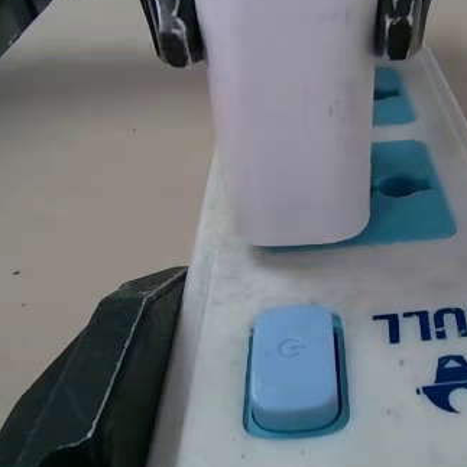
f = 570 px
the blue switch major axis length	17 mm
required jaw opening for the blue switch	12 mm
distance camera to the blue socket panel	107 mm
